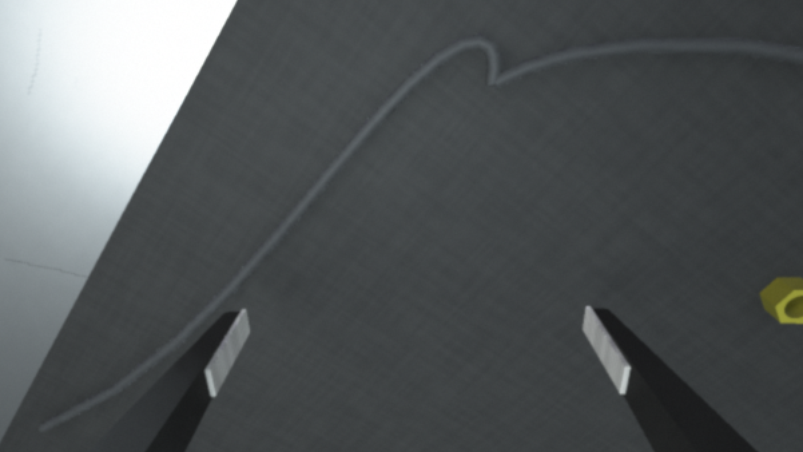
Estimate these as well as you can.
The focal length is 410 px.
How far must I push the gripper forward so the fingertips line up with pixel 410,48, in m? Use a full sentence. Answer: The forward offset of pixel 410,48 from the gripper's fingertips along the tool axis is 0.010 metres.
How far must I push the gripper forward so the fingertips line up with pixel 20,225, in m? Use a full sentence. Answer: The forward offset of pixel 20,225 from the gripper's fingertips along the tool axis is 0.017 metres.
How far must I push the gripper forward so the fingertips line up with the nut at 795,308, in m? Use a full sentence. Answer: The forward offset of the nut at 795,308 from the gripper's fingertips along the tool axis is 0.008 metres.
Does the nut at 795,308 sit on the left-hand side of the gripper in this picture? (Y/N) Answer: N
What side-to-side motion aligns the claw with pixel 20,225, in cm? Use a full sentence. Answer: To line the gripper up with pixel 20,225, it needs to move 13.2 centimetres left.
